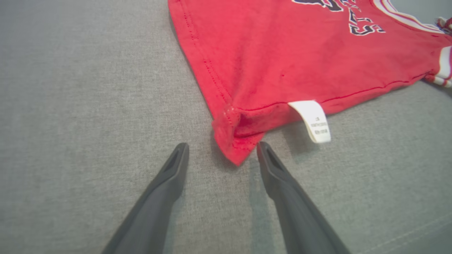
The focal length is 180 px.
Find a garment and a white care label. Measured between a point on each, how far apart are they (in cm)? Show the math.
Garment: at (328, 51), depth: about 16.8 cm
White care label: at (308, 108), depth: about 11.0 cm
Difference across the image: about 7.7 cm
Depth difference = 16.8 - 11.0 = 5.8 cm
Straight-line distance = sqrt(difference across the image^2 + depth difference^2) = sqrt(7.7^2 + 5.8^2) = 9.6 cm
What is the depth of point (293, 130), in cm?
12.7
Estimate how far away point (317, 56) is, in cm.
15.8
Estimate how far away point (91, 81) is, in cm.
12.5
